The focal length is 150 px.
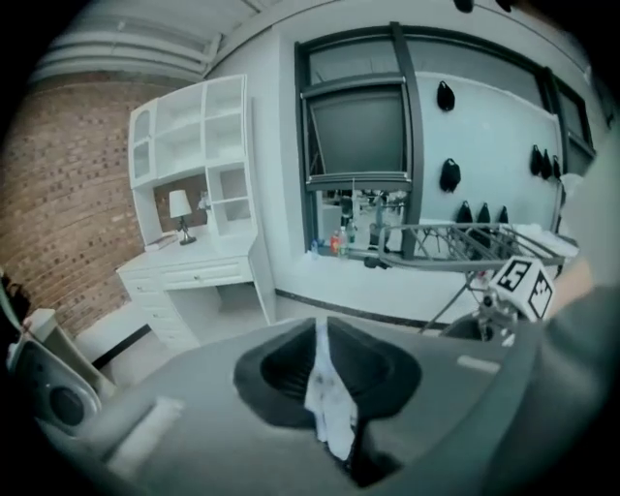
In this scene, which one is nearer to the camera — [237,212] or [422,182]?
[422,182]

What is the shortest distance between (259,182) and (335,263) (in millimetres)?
933

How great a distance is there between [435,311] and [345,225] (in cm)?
107.2

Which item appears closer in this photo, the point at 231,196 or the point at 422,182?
the point at 422,182

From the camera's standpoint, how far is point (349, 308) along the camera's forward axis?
1133 mm

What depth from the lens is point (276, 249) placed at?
1.233 metres

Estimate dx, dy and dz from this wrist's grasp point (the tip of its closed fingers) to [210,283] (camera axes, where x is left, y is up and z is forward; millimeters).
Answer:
(558, -147, 543)

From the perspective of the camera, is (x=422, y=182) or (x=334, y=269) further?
(x=334, y=269)

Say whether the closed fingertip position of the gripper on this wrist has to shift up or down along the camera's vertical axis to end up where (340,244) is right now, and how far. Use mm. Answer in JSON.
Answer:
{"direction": "up", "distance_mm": 57}

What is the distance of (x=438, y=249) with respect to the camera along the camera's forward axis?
3.643 ft

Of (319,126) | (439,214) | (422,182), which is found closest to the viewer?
(422,182)

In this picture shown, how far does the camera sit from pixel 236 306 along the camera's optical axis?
49.68 inches

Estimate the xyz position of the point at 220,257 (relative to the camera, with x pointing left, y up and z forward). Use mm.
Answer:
(468, -60, 638)

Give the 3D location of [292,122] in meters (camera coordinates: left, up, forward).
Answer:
(0.194, 0.978, 0.957)

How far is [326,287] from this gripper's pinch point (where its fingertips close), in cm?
108.3

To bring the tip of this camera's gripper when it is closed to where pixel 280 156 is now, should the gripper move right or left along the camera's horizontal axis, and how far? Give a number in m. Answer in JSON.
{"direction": "left", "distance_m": 0.262}

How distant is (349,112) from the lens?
974mm

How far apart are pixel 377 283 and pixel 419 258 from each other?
1.631 ft

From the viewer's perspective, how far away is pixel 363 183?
1030mm

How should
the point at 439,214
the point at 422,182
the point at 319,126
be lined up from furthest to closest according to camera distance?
the point at 319,126
the point at 439,214
the point at 422,182

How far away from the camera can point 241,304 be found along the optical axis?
1292 mm

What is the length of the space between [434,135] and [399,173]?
0.443 m

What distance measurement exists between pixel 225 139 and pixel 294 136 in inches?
21.52

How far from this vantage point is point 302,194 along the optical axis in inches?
48.43

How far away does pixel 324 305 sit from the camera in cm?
123.1

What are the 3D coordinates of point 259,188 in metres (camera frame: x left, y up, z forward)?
(0.461, 0.457, 1.092)

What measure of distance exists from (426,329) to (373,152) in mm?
1551
